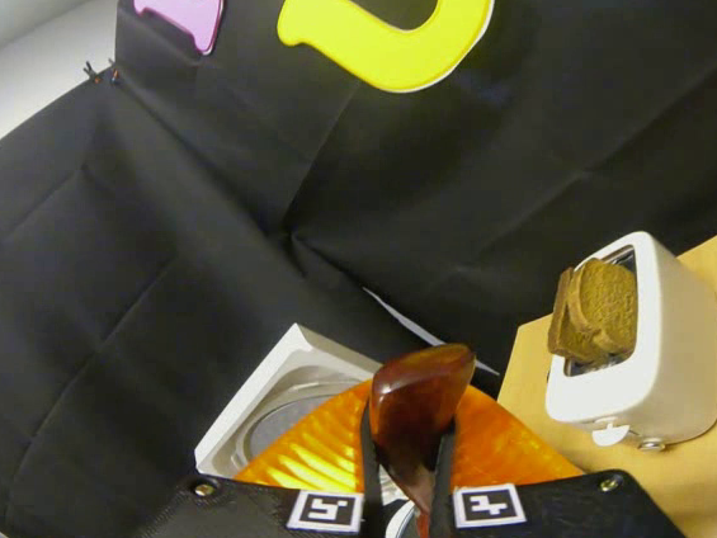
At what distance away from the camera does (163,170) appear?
89.5 cm

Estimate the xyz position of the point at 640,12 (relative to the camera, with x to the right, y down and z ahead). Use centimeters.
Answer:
(32.6, -32.9, 29.8)

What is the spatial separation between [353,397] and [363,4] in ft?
1.895

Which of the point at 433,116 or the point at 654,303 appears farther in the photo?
the point at 433,116

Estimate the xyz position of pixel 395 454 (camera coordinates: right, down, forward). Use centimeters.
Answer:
(0.9, 5.9, 10.2)

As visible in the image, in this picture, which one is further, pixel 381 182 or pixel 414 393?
pixel 381 182

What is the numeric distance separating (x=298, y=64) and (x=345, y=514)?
0.698 metres

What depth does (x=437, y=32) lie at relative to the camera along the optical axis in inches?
17.59

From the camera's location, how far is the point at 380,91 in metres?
0.571

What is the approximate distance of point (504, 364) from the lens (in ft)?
2.942

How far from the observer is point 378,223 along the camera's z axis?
771mm

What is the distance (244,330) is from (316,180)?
0.564 metres

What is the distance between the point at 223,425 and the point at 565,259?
582 mm

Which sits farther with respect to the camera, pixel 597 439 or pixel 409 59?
pixel 409 59

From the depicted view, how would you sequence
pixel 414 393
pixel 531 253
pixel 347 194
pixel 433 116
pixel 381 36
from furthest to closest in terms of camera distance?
pixel 347 194 → pixel 531 253 → pixel 433 116 → pixel 381 36 → pixel 414 393

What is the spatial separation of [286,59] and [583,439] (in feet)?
2.622

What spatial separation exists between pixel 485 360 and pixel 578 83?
2.366ft

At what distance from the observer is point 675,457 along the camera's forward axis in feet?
0.944

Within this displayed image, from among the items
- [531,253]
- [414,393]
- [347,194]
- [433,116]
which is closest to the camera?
[414,393]

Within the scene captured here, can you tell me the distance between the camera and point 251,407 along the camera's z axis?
12.66 inches

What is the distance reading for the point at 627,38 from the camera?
333mm

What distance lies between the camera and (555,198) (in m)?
0.559

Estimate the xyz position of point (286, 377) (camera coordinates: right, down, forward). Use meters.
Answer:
(-0.059, 0.100, 0.318)
